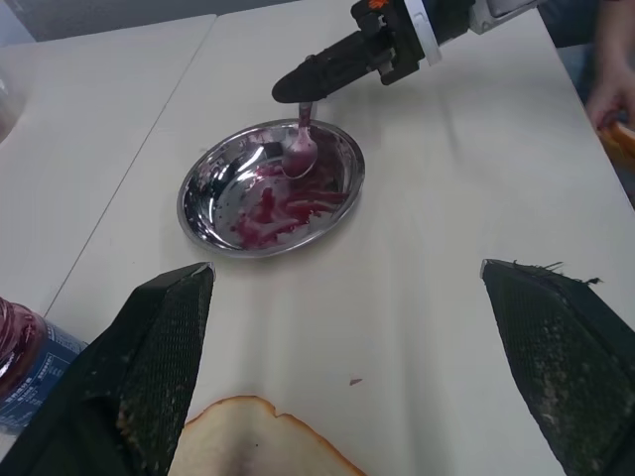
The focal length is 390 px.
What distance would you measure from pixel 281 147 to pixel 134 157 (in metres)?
0.16

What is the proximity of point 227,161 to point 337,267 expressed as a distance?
0.13m

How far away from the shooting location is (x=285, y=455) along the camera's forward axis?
17.9 centimetres

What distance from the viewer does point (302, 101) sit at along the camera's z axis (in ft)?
1.02

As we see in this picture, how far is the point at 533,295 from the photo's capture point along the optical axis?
0.08 m

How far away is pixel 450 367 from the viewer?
0.661ft

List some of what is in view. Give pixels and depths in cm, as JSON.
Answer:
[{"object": "round steel dish", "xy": [202, 223], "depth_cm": 27.8}]

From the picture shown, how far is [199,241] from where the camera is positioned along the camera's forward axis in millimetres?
259

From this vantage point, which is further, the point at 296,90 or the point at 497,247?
the point at 296,90

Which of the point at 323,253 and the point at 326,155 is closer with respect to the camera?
the point at 323,253

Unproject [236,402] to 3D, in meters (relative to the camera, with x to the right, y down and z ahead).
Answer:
(-0.041, 0.082, 0.199)

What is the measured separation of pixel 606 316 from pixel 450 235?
0.625 feet

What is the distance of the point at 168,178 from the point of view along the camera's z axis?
0.34 m

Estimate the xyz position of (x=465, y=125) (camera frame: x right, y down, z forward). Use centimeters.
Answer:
(11.9, -9.2, 31.3)

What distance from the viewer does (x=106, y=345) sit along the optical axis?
6.2cm

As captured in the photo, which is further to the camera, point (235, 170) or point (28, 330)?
point (235, 170)

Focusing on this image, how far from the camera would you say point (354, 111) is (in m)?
0.35

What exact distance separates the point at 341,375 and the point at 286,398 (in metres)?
0.03
